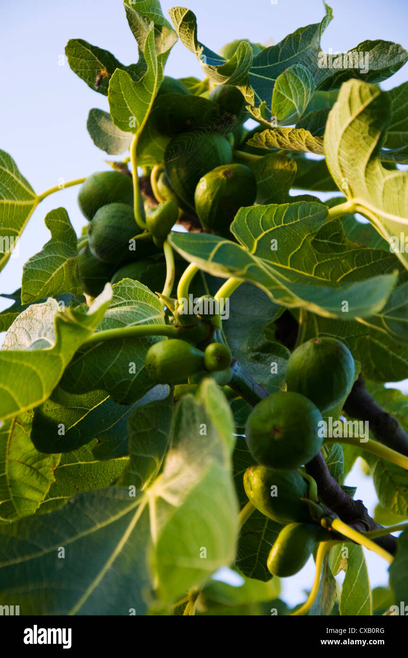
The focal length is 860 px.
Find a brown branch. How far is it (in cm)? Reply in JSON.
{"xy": [316, 470], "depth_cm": 49.7}
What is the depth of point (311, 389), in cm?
45.8
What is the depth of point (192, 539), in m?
0.331
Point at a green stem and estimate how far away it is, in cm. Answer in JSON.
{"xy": [136, 185], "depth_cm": 56.1}
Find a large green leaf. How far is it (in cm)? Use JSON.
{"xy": [293, 261], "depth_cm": 49.8}
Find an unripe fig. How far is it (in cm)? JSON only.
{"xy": [193, 163], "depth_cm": 55.3}
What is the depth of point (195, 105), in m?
0.556
